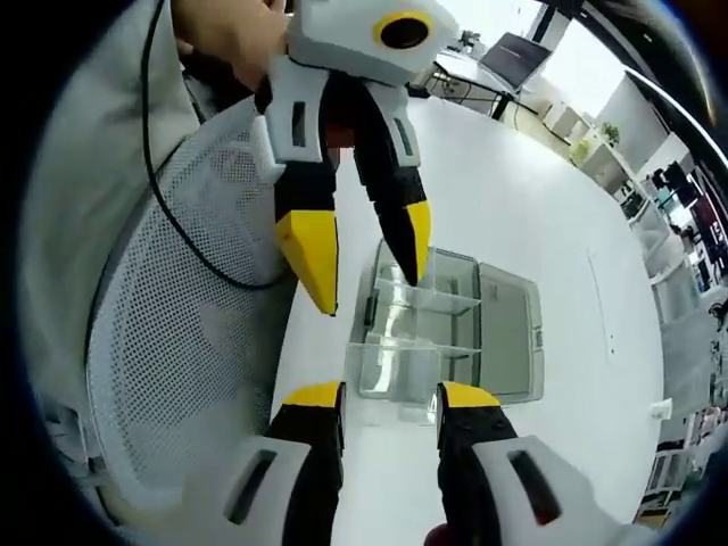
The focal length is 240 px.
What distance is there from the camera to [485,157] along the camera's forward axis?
1.512 feet

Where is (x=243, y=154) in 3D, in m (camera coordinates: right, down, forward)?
(-0.139, -0.127, 0.195)

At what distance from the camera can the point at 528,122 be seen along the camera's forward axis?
8.604 ft

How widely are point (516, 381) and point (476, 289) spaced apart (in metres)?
0.127

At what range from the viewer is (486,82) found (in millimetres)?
546

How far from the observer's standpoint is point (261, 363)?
0.229 metres

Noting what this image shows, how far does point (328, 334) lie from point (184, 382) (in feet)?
0.504

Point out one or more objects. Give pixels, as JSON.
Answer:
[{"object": "divider", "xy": [400, 381]}, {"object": "grey mesh chair", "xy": [171, 330]}, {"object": "clear plastic compartment box", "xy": [438, 313]}]

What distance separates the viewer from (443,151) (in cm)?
42.9

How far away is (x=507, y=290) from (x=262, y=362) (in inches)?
12.32

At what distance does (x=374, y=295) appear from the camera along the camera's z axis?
228 millimetres

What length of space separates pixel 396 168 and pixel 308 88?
0.067 metres

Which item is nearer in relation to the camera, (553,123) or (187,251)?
(187,251)

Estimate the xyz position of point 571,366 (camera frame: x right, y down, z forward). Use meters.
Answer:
(0.309, 0.144, 0.278)

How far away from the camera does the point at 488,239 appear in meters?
0.345

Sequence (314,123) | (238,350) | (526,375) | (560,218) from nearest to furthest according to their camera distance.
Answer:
(314,123)
(238,350)
(526,375)
(560,218)

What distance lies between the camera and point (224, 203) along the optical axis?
190mm

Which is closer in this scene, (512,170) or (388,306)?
(388,306)
